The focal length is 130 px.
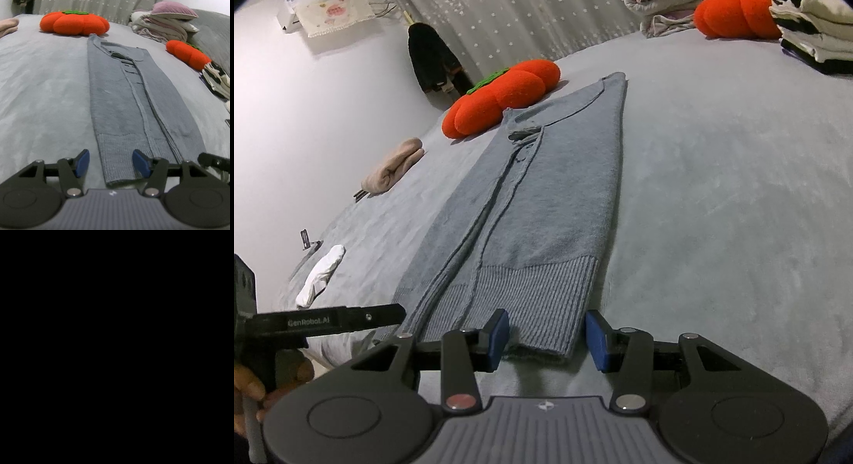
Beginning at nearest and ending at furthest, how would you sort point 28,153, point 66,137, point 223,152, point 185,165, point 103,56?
point 185,165 < point 28,153 < point 66,137 < point 223,152 < point 103,56

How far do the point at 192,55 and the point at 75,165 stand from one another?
87.1cm

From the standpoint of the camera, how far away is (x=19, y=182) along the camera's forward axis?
53 millimetres

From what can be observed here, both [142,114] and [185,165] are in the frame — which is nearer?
[185,165]

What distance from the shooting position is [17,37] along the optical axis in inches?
15.56

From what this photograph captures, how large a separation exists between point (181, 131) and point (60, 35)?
0.593m

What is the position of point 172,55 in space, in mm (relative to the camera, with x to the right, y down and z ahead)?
(389, -410, 772)

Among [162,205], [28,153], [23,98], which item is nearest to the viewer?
[162,205]

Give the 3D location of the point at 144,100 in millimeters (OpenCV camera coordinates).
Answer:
(61, -31, 271)

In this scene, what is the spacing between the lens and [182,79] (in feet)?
1.537

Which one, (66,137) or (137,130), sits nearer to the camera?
(66,137)

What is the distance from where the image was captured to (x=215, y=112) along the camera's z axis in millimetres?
374

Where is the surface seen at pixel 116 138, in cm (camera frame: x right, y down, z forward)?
(0.2, 3.2, 17.9)

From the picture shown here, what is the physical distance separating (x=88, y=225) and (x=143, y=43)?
3.016ft

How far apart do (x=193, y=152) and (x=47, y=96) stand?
277mm

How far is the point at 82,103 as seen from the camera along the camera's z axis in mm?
216

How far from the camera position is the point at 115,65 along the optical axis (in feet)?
1.130

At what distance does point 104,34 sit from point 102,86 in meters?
0.578

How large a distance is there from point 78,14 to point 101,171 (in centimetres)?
69.1

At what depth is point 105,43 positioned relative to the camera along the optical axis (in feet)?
1.493

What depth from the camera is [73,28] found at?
47.0 cm

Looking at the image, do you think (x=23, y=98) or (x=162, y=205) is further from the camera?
(x=23, y=98)

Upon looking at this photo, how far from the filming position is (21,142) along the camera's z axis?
0.445 ft
